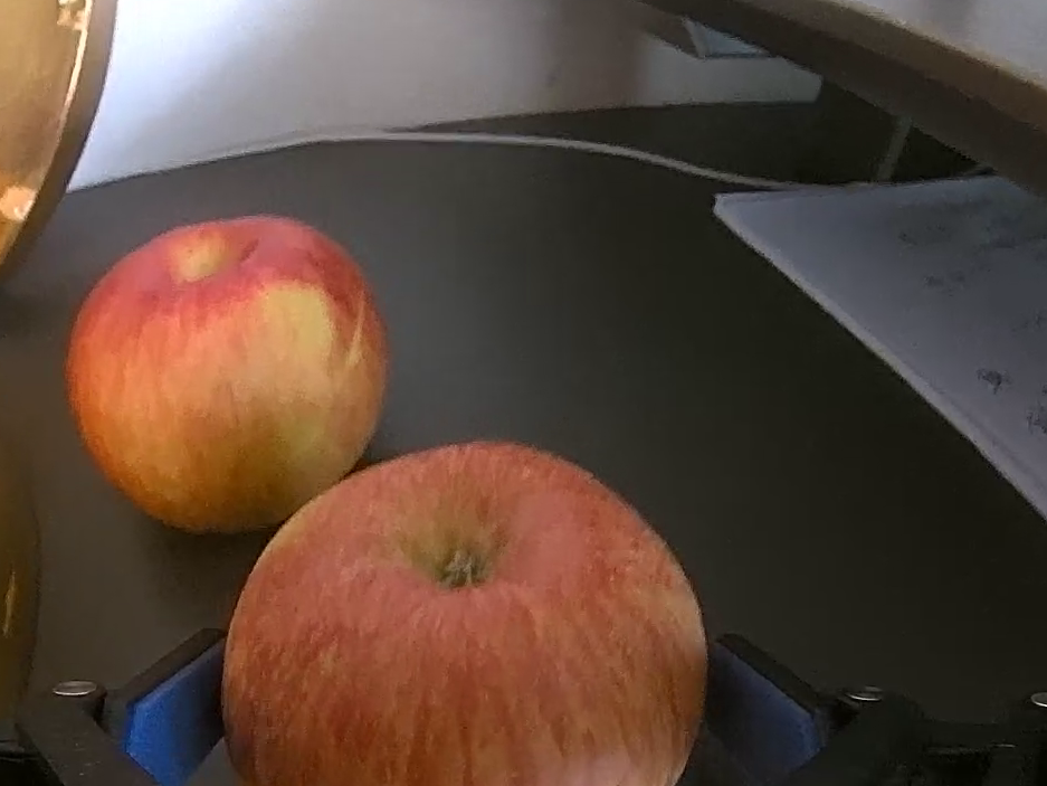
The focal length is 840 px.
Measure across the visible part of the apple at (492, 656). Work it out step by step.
Actual size ≈ 6.7 cm
Edges: (224, 656), (707, 656)
Size in the image = 707 − 224 = 483 px
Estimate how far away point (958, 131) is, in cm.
11.6
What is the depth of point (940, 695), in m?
0.17
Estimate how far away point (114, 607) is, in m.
0.19
